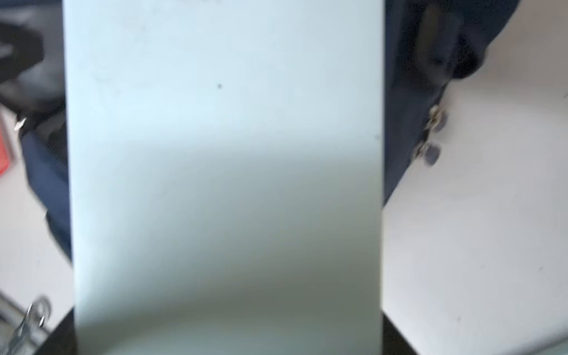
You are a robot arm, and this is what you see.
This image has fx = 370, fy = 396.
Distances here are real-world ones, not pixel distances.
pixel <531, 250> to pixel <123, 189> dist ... 290 millimetres
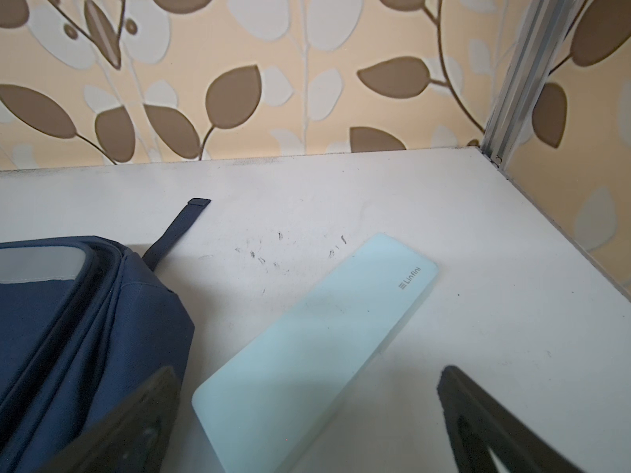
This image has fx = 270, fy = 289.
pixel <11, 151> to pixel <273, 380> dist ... 646 millimetres
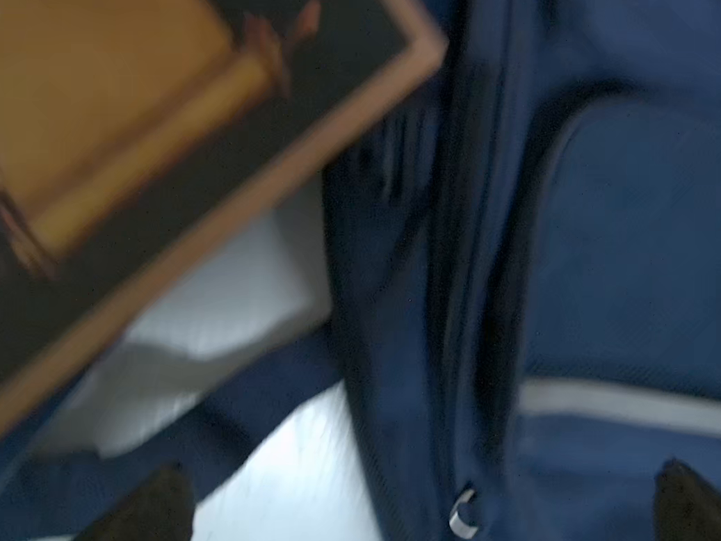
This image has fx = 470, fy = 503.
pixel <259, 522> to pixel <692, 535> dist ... 150 millimetres
